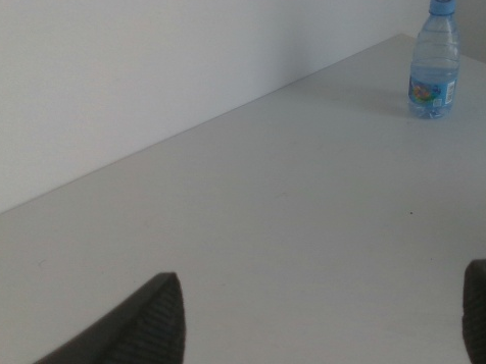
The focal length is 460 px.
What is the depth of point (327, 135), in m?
0.646
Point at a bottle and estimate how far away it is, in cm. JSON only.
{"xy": [434, 63], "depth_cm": 61.8}
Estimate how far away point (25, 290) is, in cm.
47.1
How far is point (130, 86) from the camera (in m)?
0.576
